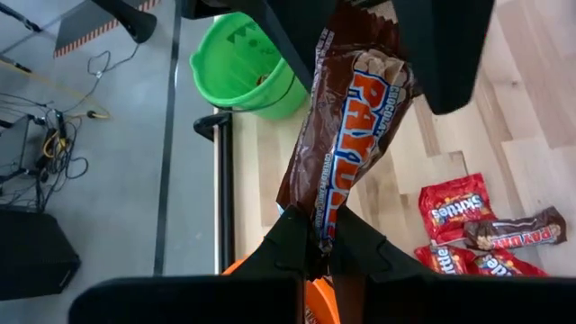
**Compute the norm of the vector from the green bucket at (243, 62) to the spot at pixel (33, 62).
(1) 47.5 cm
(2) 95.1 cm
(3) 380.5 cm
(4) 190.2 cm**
3

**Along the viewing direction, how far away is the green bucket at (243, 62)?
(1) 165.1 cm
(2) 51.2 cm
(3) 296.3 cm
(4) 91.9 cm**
2

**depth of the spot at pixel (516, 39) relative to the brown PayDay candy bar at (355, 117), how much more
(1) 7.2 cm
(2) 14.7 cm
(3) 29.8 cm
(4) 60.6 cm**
3

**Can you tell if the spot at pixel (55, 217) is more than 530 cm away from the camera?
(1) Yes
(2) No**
2

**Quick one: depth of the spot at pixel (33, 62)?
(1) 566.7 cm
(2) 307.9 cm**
2

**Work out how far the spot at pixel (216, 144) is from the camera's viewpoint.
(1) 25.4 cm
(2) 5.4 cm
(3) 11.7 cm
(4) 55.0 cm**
4

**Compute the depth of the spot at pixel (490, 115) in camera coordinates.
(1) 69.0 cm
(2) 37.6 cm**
2

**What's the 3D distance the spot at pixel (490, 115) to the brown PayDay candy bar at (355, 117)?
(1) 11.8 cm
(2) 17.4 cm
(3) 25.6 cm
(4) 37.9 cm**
4

